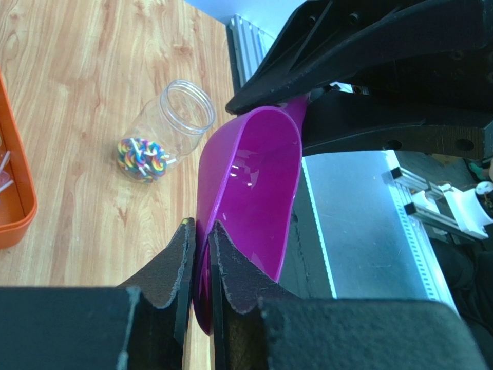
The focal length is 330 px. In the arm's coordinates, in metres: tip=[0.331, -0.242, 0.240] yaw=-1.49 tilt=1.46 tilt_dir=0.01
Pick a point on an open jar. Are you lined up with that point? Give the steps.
Open jar: pixel (169, 131)
Spot straight below the gripper: (76, 318)
Offset right in the image ≈ 0.041 m
Offset up in the image ≈ 0.184 m
Image right, in the arm's axes = (cos(yaw), sin(yaw)) = (cos(-1.49), sin(-1.49)) = (0.081, -0.997)
Image up, in the arm's axes = (-sin(yaw), cos(yaw)) = (0.997, 0.081)
Move = offset right × image right + offset up × image up = 0.041 × (0.081, -0.997) + 0.184 × (0.997, 0.081) = (0.187, -0.026) m
Target = tip + move = (0.331, -0.242) + (0.187, -0.026) = (0.518, -0.268) m
Length of the move = √(0.187² + (-0.026)²) = 0.189 m
Lined up (within 0.02 m)? 0.189 ≥ 0.02, so no
